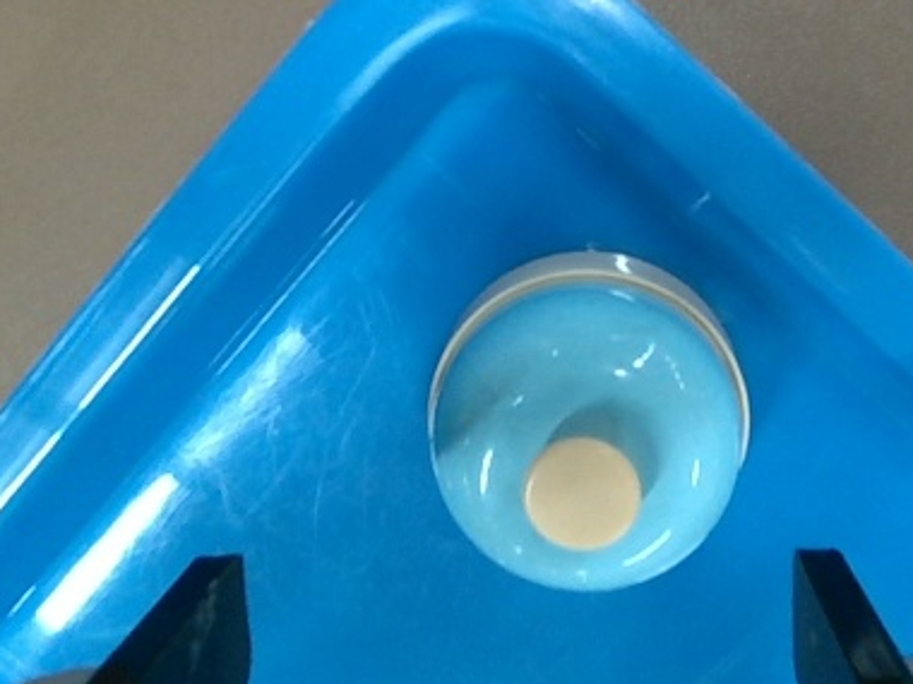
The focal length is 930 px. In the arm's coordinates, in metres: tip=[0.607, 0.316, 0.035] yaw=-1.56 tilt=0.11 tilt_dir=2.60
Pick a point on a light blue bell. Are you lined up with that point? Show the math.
Light blue bell: pixel (585, 421)
Going straight down, the gripper lands at: (521, 555)
Offset right in the image ≈ 0.011 m
Offset up in the image ≈ 0.027 m
Image right, in the arm's axes = (cos(yaw), sin(yaw)) = (cos(-1.56), sin(-1.56)) = (0.011, -1.000)
Image up, in the arm's axes = (-sin(yaw), cos(yaw)) = (1.000, 0.011)
Move = offset right * image right + offset up * image up = 0.011 * (0.011, -1.000) + 0.027 * (1.000, 0.011) = (0.027, -0.011) m
New position = tip + move = (0.607, 0.316) + (0.027, -0.011) = (0.634, 0.305) m
Length of the move = sqrt(0.027^2 + (-0.011)^2) = 0.029 m
Lined up (within 0.02 m)? 0.029 >= 0.02, so no
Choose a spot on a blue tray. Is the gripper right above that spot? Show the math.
Blue tray: pixel (169, 375)
Going straight down, the gripper lands at: (521, 555)
Offset right in the image ≈ -0.069 m
Offset up in the image ≈ 0.029 m
Image right, in the arm's axes = (cos(yaw), sin(yaw)) = (cos(-1.56), sin(-1.56)) = (0.011, -1.000)
Image up, in the arm's axes = (-sin(yaw), cos(yaw)) = (1.000, 0.011)
Move = offset right * image right + offset up * image up = -0.069 * (0.011, -1.000) + 0.029 * (1.000, 0.011) = (0.028, 0.069) m
New position = tip + move = (0.607, 0.316) + (0.028, 0.069) = (0.635, 0.385) m
Length of the move = sqrt(0.028^2 + 0.069^2) = 0.074 m
Lined up (within 0.02 m)? 0.074 >= 0.02, so no
